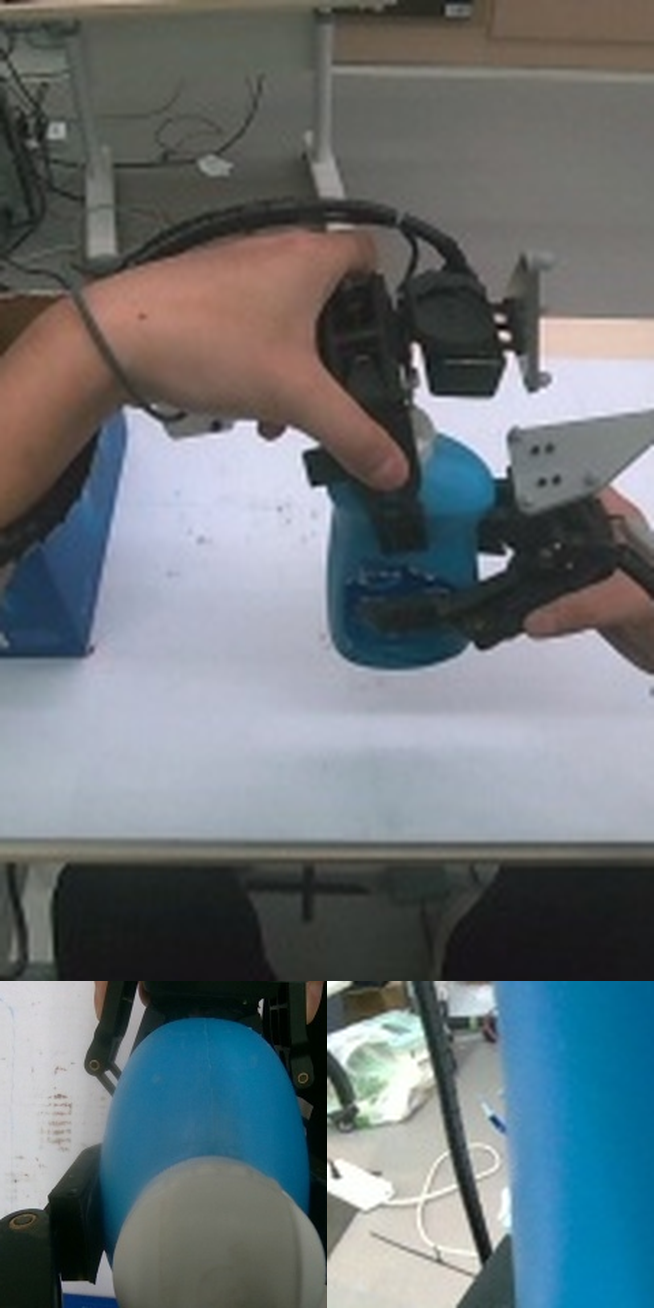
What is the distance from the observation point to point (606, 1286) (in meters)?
0.050

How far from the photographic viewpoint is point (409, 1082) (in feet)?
7.826

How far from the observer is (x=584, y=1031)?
45 mm

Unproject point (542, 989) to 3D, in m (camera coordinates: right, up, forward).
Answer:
(0.004, 0.010, 0.047)

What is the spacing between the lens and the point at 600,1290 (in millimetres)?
51

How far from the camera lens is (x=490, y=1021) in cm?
295.4

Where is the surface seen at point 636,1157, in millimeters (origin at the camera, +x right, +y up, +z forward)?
(9, -1, 45)

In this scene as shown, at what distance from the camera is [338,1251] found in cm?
174.0

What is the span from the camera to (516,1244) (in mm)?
62

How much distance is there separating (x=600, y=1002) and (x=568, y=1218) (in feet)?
0.054

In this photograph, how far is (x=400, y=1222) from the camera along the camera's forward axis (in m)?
1.811

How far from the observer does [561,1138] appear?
1.96 inches

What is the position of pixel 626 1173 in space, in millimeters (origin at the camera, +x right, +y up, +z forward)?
(9, -2, 46)
